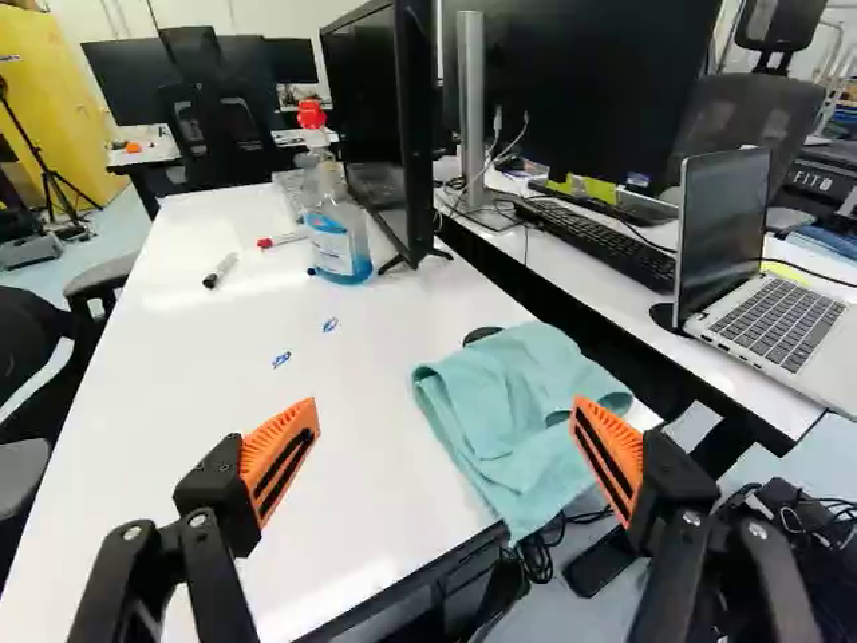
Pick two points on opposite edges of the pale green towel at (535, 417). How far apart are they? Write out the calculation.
True size ≈ 20.1 cm
Edge pixels: (482, 338), (586, 491)
Apparent size = √((586 - 482)² + (491 - 338)²) = 185 px
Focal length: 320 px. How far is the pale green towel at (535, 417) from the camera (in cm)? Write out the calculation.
Depth = focal length · true size / apparent size = 320 · 20.1 / 185 = 34.8 cm
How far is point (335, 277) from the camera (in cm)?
56.5
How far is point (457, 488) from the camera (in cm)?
29.0
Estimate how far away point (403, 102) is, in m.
0.38
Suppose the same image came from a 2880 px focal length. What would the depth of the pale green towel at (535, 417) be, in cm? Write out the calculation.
Depth = focal length · true size / apparent size = 2880 · 20.1 / 185 = 312.9 cm
